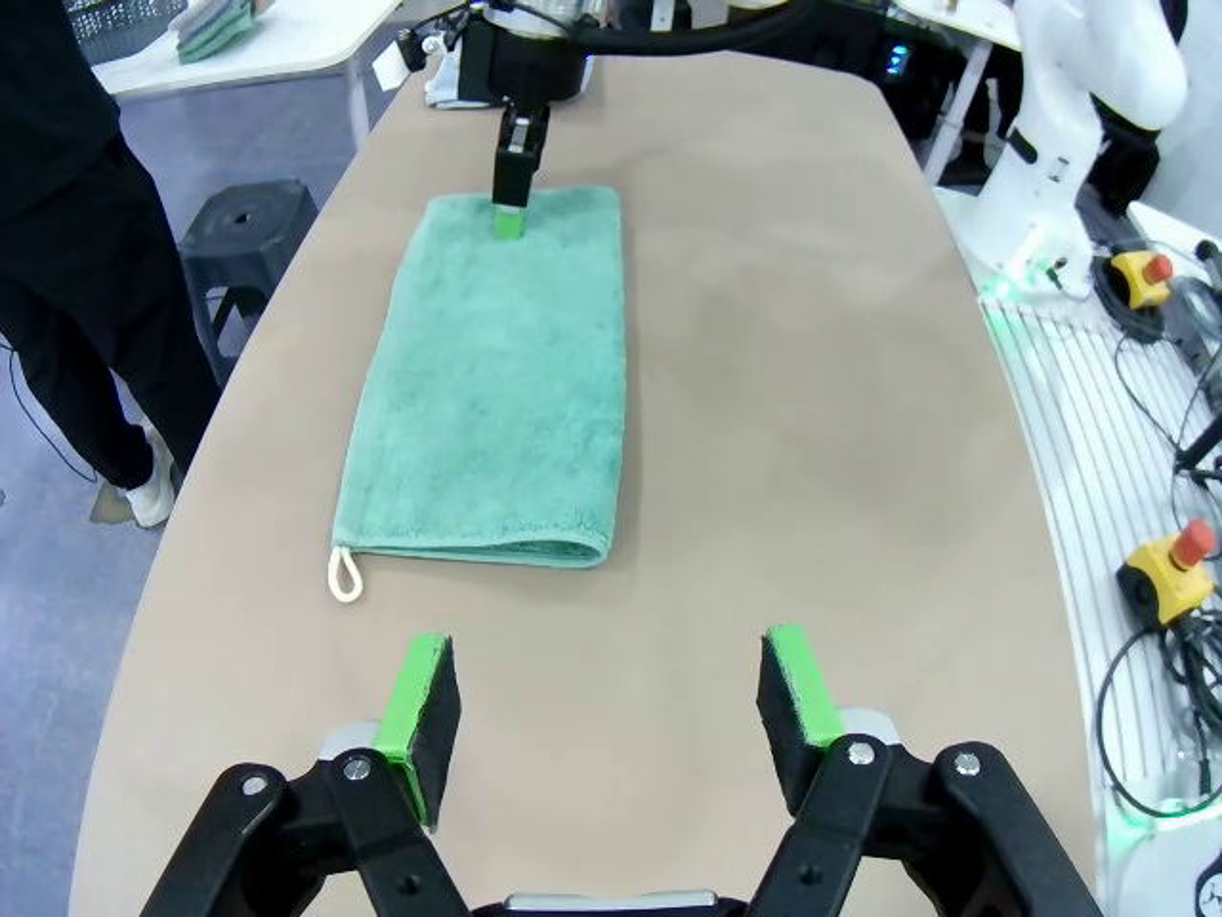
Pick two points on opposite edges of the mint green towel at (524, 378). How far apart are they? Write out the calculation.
Real size ≈ 17.8 cm
Edges: (367, 378), (625, 378)
Size in pixels = 625 - 367 = 258 px
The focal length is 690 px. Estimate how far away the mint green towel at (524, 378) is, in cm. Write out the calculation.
Depth = focal length · real size / size in pixels = 690 · 17.8 / 258 = 47.6 cm
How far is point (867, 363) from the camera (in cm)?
49.9
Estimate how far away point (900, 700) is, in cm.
35.8
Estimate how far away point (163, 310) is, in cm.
84.1
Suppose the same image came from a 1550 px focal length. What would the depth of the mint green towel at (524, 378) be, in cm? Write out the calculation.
Depth = focal length · real size / size in pixels = 1550 · 17.8 / 258 = 106.9 cm
